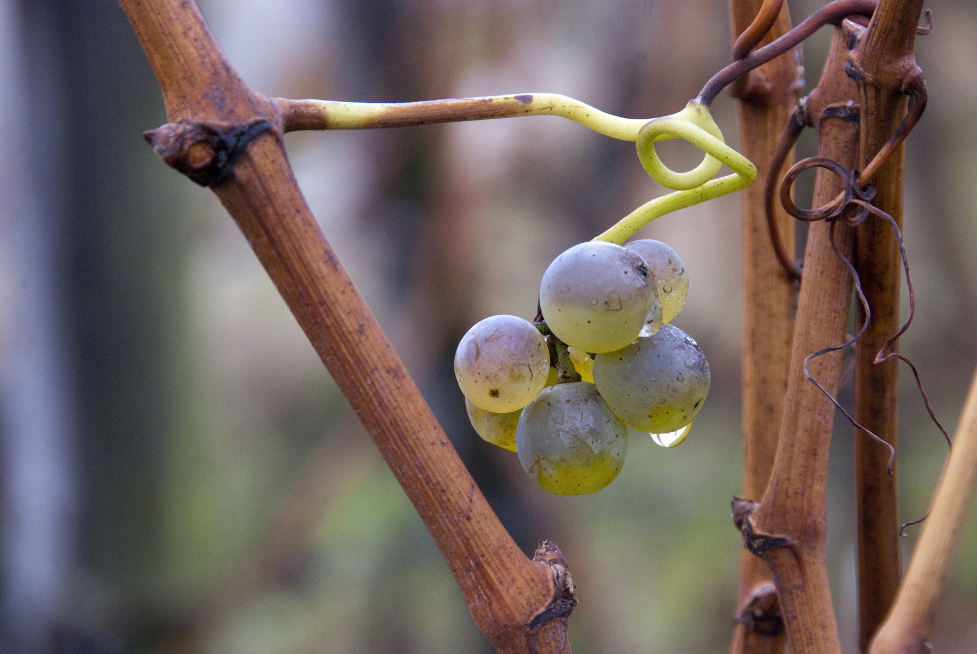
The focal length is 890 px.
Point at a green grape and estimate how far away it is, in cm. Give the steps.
Pixel: (655, 381)
Edge pixels: (598, 392), (708, 370)
Size in pixels = √((708 − 598)² + (392 − 370)²) = 112 px
Real size ≈ 1.3 cm
Distance = focal length × real size ÷ size in pixels = 890 × 1.3 ÷ 112 = 10.3 cm
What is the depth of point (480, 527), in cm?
8.9
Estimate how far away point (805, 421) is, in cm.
10.8
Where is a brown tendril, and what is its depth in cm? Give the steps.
Pixel: (857, 218)
Edge pixels: (825, 157), (921, 520)
Size in pixels = √((921 − 825)² + (520 − 157)²) = 375 px
Real size ≈ 4.4 cm
Distance = focal length × real size ÷ size in pixels = 890 × 4.4 ÷ 375 = 10.4 cm
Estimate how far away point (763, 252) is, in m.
0.140
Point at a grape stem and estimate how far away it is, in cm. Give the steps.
Pixel: (450, 113)
Edge pixels: (280, 110), (647, 119)
Size in pixels = √((647 − 280)² + (119 − 110)²) = 367 px
Real size ≈ 3.8 cm
Distance = focal length × real size ÷ size in pixels = 890 × 3.8 ÷ 367 = 9.2 cm
